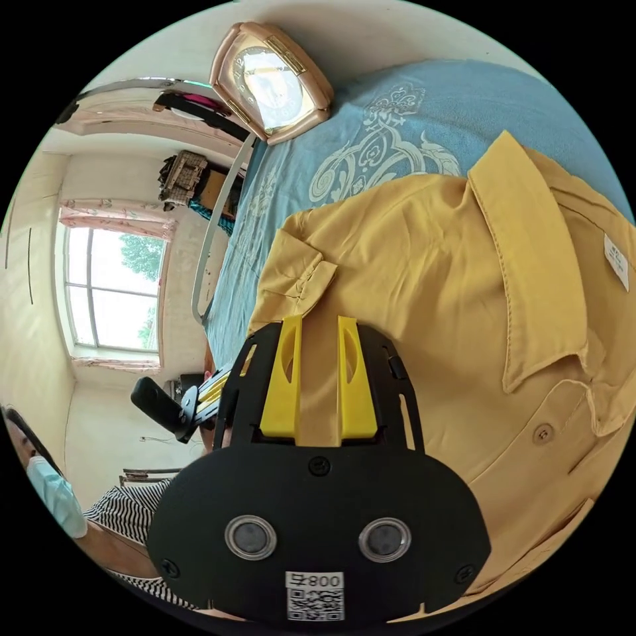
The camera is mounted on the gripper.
straight-line distance point [464, 426] to the shirt near [430, 278]:
0.109 m
the shirt near [430, 278] depth value:
0.120 m
nearer item, point [165, 226] vs point [349, 430]:
point [349, 430]
